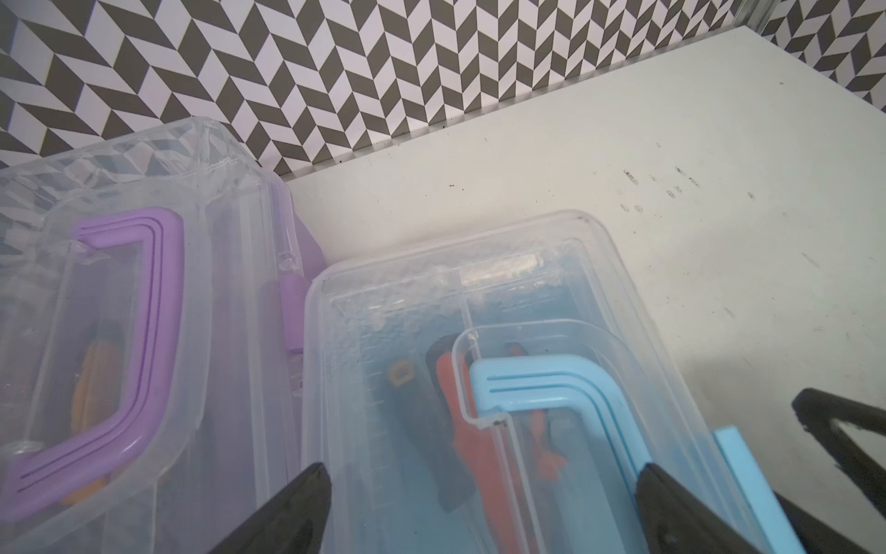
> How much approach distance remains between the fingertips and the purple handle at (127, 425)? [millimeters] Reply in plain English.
Counting only the direction the gripper points, the purple handle at (127, 425) is ahead of the jaw tips by 13 millimeters.
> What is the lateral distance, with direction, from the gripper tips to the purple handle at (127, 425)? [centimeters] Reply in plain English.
For the fingers to line up with the purple handle at (127, 425), the hand should shift 11.6 centimeters to the left.
